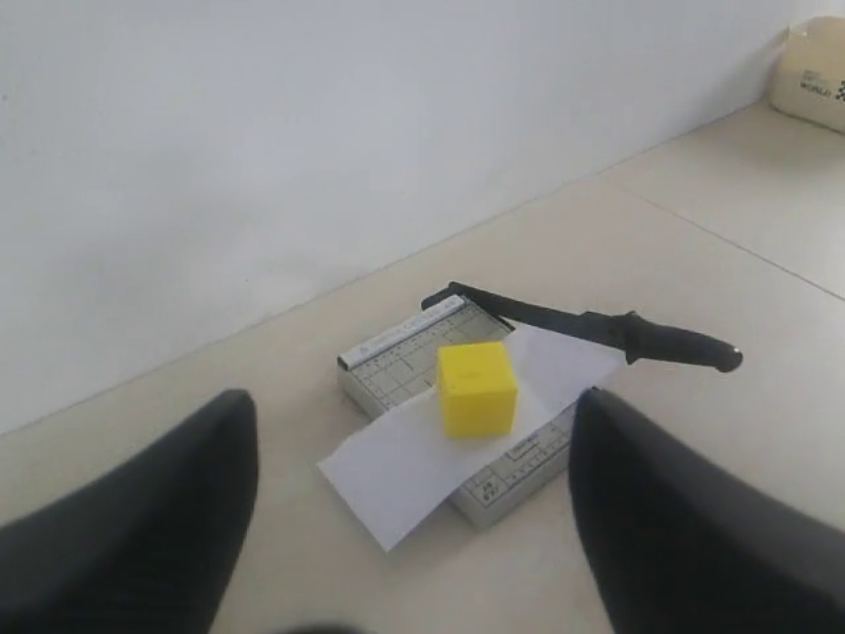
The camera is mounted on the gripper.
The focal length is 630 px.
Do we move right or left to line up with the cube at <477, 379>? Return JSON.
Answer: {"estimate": "right"}
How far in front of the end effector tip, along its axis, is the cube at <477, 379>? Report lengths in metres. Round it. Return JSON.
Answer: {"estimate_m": 0.39}
